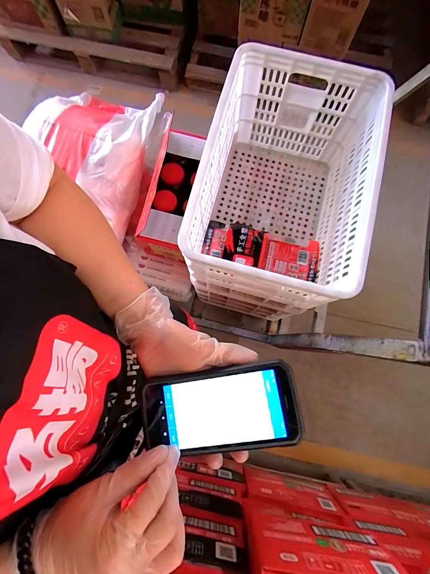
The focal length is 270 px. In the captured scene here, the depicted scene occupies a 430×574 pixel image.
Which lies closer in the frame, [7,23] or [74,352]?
[74,352]

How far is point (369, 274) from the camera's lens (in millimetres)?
1281

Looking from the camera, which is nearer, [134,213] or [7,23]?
[134,213]

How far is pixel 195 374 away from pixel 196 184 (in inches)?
15.31

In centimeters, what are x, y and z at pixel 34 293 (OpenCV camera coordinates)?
(-12.5, 0.4, 18.7)

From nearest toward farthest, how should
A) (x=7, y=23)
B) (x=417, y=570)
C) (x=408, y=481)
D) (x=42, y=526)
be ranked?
(x=42, y=526) → (x=417, y=570) → (x=408, y=481) → (x=7, y=23)

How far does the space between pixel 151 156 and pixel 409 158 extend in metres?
1.50

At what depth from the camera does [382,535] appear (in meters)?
0.81

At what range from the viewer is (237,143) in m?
0.89

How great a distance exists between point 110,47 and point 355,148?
1.44 metres

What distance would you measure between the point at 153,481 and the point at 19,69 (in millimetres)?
2200

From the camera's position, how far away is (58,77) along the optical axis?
1.51m

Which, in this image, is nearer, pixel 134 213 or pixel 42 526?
pixel 42 526

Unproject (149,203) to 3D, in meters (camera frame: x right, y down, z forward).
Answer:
(-0.198, -0.252, 0.818)

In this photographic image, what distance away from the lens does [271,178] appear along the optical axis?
0.87 metres

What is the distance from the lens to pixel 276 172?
88.0 centimetres

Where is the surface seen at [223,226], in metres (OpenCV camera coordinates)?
(0.024, -0.171, 0.772)

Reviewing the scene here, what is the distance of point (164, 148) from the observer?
2.795 feet

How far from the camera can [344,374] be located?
1.26 m

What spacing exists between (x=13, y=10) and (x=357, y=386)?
2499 mm

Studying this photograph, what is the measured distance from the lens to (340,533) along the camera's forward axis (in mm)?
677

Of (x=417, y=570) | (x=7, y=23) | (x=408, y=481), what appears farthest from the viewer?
(x=7, y=23)

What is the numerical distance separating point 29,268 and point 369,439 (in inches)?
58.04
